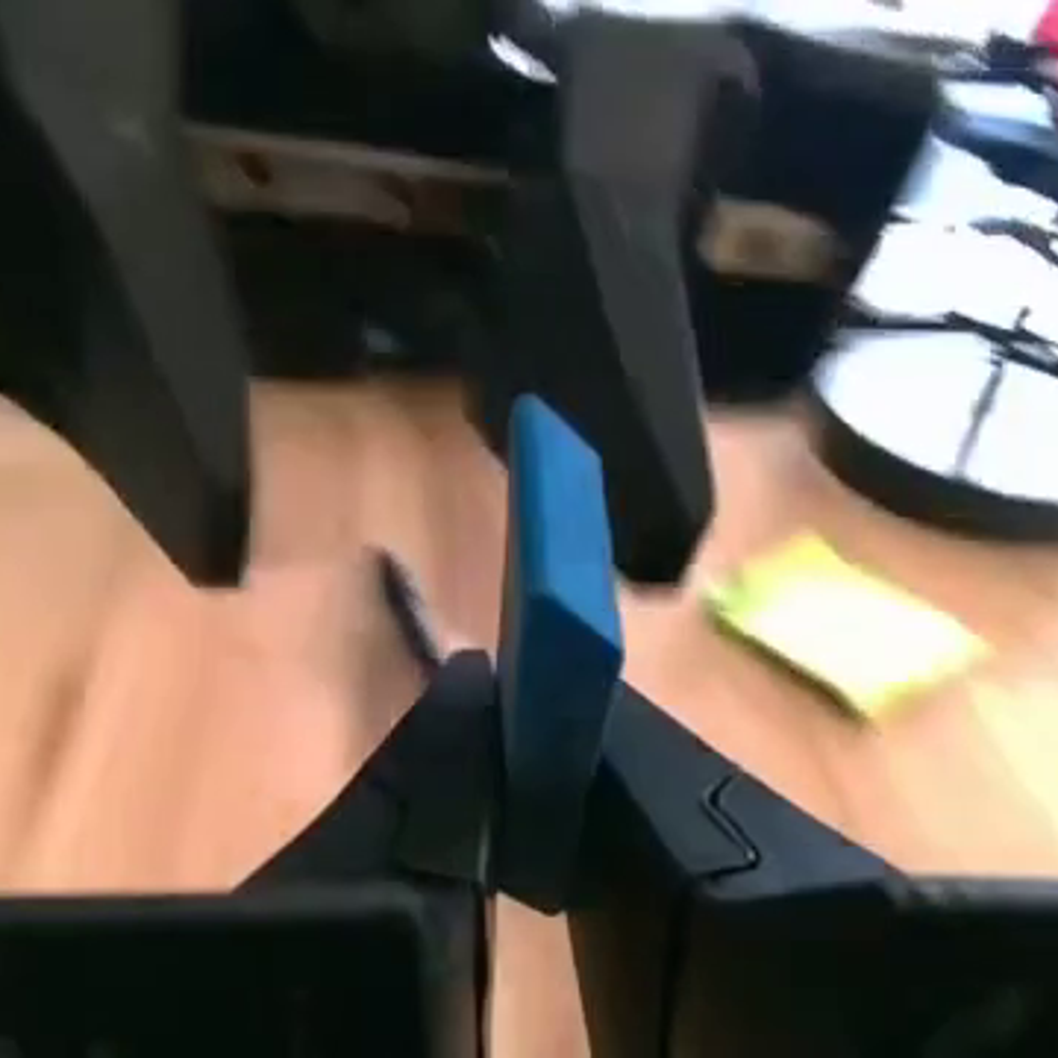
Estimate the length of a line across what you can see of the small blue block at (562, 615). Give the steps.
Real size ≈ 4.3 cm
Endpoints: (553, 909), (569, 425)
Apparent size = sqrt((569 - 553)^2 + (909 - 425)^2) = 484 px
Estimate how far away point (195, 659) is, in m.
0.339
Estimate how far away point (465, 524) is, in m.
0.417
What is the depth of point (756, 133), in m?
0.136
